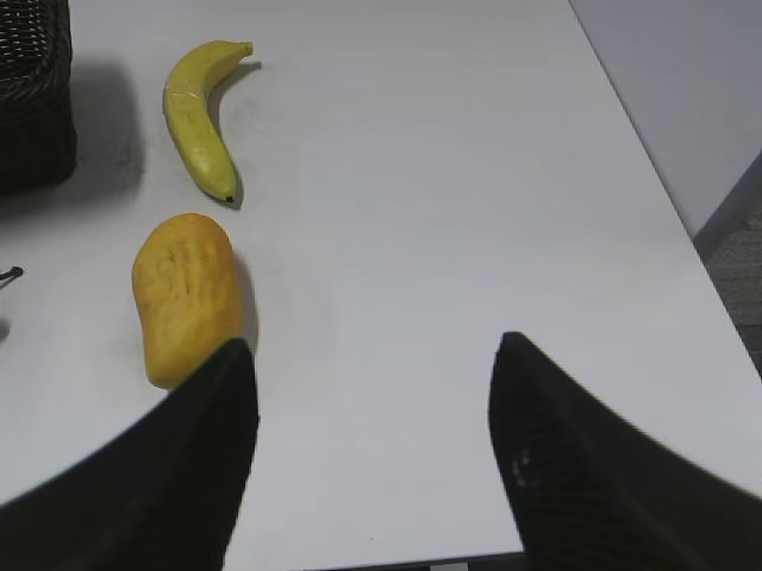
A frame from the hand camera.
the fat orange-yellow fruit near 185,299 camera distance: 33.1 cm
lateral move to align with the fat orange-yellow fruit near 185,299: 10.6 cm left
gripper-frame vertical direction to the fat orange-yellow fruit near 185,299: down
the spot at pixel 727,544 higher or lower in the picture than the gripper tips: lower
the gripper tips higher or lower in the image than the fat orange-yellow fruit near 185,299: lower
